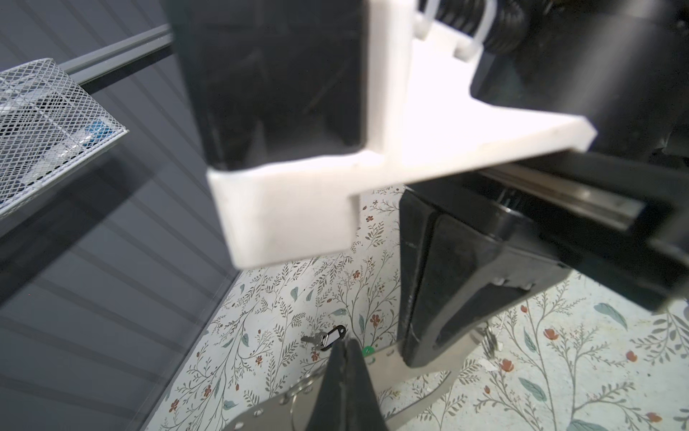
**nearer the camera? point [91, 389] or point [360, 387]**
Point [360, 387] is nearer.

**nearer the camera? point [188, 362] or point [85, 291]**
Point [85, 291] is nearer.

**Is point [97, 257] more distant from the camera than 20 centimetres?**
Yes

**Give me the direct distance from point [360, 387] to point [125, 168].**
About 59.7 centimetres apart.

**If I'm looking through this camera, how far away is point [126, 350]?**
Maybe 45.2 centimetres.

